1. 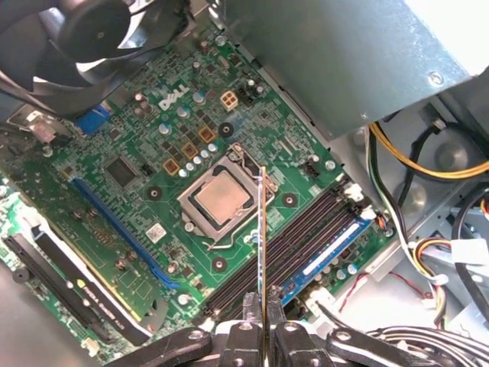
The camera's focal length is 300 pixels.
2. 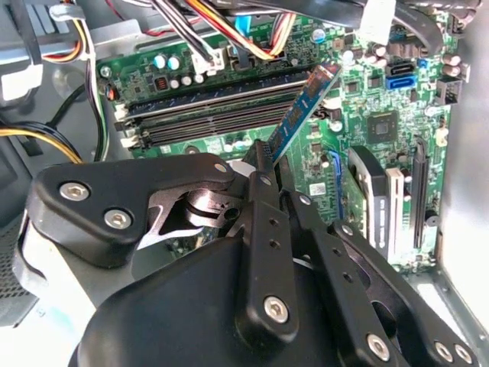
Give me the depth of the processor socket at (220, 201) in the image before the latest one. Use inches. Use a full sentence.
From the lens, the processor socket at (220, 201) in the image before the latest one is about 9.2 inches away.

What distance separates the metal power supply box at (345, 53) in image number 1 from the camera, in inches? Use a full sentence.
In camera coordinates, the metal power supply box at (345, 53) in image number 1 has a depth of 5.9 inches.

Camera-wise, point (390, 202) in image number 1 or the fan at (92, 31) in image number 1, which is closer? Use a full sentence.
Between point (390, 202) in image number 1 and the fan at (92, 31) in image number 1, the lens is nearest to the fan at (92, 31) in image number 1.

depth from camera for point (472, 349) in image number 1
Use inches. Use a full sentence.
Point (472, 349) in image number 1 lies at roughly 7.1 inches from the camera.

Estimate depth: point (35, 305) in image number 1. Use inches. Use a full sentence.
The scene depth at point (35, 305) in image number 1 is 9.0 inches.

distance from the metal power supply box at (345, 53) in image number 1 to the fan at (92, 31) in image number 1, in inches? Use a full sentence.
Measured in 3D, the distance from the metal power supply box at (345, 53) in image number 1 to the fan at (92, 31) in image number 1 is 4.7 inches.

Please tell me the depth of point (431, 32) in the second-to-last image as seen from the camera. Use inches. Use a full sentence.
The camera is separated from point (431, 32) in the second-to-last image by 4.1 inches.

